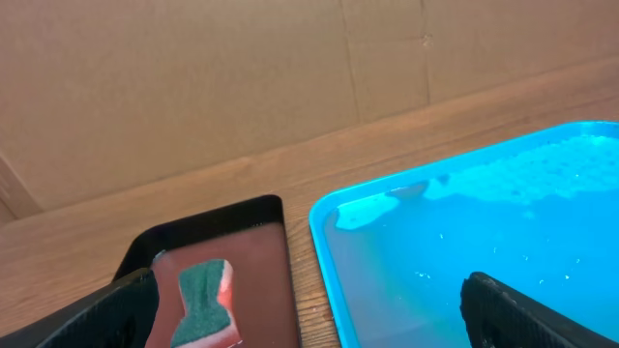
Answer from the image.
the sponge seen at (207, 330) z-depth ... 25.1 cm
the sponge seen at (207, 330) L/R of the fingertips ... left
wrist-cam vertical offset from the tool axis to the sponge seen at (207, 330) ... down: 15.0 cm
